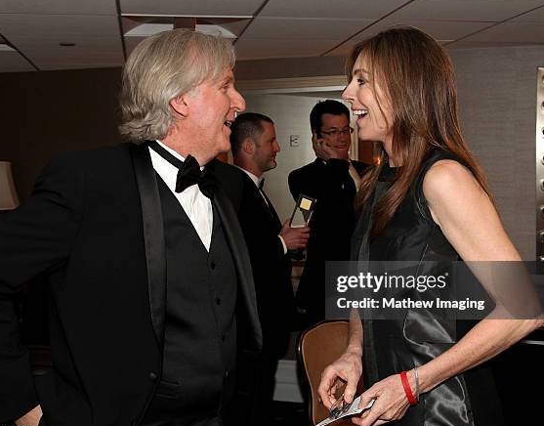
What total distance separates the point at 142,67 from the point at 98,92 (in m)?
7.04

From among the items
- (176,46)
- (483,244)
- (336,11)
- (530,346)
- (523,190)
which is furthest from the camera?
(523,190)

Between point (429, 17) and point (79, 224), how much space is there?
3.57 meters

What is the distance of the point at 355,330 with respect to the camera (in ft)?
6.33

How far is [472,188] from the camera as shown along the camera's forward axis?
1.52 metres

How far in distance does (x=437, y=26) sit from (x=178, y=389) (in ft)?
12.8

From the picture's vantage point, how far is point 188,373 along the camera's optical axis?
5.52ft

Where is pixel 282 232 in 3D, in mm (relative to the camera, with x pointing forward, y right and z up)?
(4496, 62, -110)

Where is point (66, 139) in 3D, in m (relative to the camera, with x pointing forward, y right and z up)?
(8.59, -2.27, 0.82)

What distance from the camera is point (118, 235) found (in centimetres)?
160

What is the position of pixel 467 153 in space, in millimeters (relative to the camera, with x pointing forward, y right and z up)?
(1614, 406, 123)

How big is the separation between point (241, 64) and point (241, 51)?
4.62ft

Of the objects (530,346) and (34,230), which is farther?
(530,346)

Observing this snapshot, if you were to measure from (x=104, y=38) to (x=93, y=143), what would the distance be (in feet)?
10.7

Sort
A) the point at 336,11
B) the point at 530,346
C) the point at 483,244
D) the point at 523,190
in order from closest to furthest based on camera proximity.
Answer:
1. the point at 483,244
2. the point at 530,346
3. the point at 336,11
4. the point at 523,190

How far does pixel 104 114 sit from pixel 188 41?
7025 mm

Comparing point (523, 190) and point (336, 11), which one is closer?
point (336, 11)

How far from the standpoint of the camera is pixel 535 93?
5.95 metres

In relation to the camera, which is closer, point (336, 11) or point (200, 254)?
point (200, 254)

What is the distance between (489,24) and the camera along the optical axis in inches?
194

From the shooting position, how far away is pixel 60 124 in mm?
8607

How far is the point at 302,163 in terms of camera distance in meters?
7.84

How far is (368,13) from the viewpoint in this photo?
4543mm
